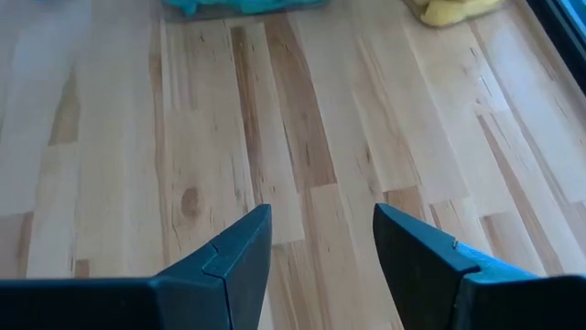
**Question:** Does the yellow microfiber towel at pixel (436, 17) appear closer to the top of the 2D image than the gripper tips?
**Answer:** Yes.

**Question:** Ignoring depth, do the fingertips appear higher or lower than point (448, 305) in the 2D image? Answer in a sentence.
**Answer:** In the 2D image, the fingertips appear higher than point (448, 305).

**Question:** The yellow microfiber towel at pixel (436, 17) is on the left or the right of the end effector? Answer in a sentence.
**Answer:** Relative to the gripper, the yellow microfiber towel at pixel (436, 17) is on the right.

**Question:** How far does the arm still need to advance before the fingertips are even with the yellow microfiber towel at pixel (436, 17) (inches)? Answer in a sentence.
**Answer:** Projected onto the approach axis, the distance from the fingertips to the yellow microfiber towel at pixel (436, 17) comes to 12.9 in.

